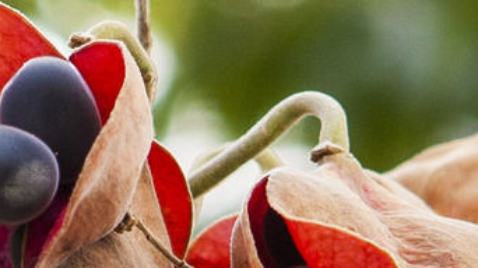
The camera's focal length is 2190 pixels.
* **the black seed near column 53, row 110 overall length (mm):** 12
* **the curved stalk near column 274, row 133 distance to camera (mm):** 268
* **the black seed near column 53, row 110 / the curved stalk near column 274, row 133 distance (mm):** 42
